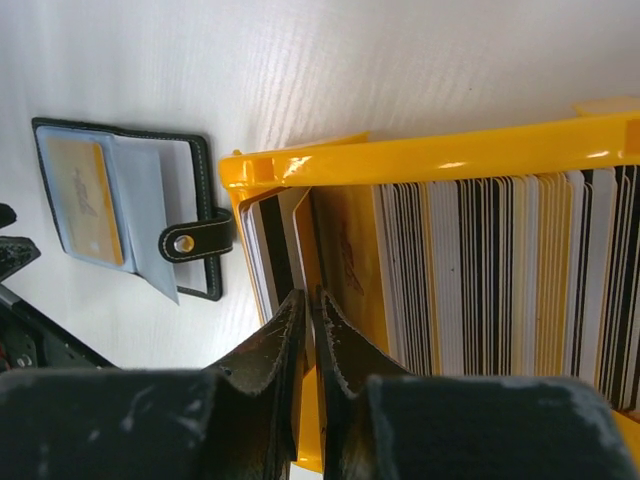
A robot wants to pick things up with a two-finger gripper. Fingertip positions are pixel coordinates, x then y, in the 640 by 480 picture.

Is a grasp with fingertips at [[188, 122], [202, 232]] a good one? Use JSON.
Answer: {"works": false, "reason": "finger_hits_object"}

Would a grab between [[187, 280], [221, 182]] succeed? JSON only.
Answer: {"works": true}

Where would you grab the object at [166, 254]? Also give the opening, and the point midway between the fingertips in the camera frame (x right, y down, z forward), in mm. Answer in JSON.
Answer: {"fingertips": [[183, 184], [217, 285]], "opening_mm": 59, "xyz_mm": [-66, -4, 216]}

